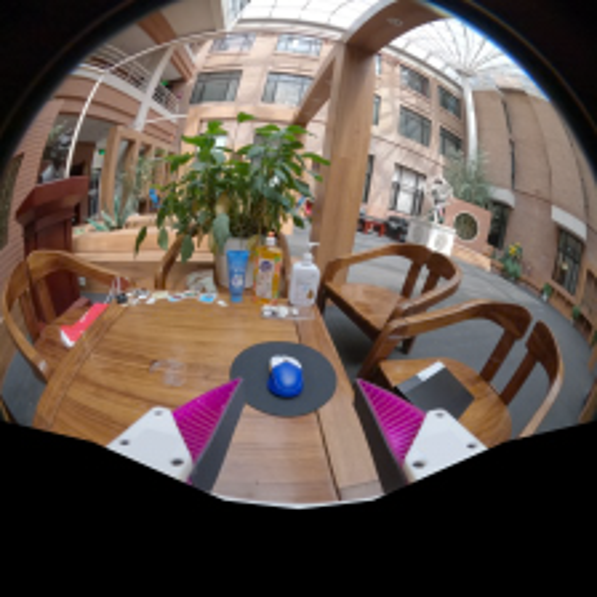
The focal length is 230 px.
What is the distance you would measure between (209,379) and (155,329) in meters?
0.232

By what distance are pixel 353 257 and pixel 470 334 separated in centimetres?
162.7

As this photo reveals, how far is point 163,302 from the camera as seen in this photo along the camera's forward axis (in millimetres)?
628

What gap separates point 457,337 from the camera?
70.93 inches

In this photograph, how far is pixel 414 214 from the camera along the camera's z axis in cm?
645.8

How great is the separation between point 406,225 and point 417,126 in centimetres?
367.8

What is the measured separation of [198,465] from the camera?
0.065 meters

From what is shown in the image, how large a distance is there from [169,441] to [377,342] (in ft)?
2.648

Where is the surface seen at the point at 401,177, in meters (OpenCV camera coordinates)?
(3.082, -3.638, 5.866)

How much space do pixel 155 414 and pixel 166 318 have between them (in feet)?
1.819

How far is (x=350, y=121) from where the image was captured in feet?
4.428

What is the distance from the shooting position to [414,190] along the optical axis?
6.082 metres

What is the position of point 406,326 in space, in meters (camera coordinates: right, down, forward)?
(0.377, 0.101, 0.755)

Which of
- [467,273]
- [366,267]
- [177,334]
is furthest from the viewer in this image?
[467,273]

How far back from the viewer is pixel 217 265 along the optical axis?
3.703 feet

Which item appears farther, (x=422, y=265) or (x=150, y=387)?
(x=422, y=265)

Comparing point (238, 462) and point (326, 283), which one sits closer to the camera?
point (238, 462)

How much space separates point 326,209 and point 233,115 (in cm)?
383.5

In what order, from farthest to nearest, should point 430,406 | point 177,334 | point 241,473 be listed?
point 430,406
point 177,334
point 241,473

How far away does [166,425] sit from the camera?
0.081 meters

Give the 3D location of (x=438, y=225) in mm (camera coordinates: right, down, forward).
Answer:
(3265, -1700, 4562)

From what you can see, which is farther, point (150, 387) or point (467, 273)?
point (467, 273)

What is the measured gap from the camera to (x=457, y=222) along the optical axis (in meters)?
6.287
